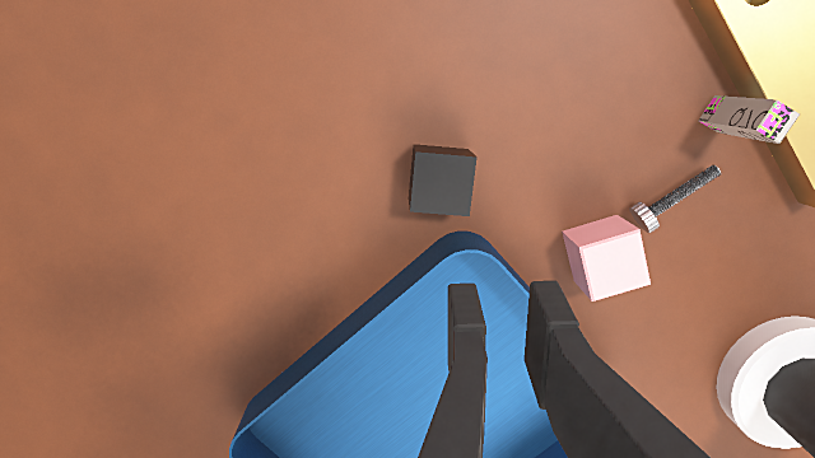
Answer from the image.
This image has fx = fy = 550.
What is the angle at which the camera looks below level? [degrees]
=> 74
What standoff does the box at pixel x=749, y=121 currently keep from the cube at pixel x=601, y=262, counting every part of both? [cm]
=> 7
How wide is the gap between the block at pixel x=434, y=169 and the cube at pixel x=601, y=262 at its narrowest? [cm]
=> 7
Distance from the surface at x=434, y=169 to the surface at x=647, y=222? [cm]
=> 13
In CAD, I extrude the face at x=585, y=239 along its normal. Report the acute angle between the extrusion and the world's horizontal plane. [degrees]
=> 2
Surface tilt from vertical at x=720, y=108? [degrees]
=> 0
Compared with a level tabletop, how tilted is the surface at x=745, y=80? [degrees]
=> 90
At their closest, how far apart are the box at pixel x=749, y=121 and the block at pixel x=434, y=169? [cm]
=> 14
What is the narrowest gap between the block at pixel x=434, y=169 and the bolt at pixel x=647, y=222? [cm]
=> 10
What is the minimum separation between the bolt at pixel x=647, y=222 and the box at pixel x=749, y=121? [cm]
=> 2
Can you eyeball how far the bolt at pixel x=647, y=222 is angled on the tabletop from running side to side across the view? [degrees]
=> 36
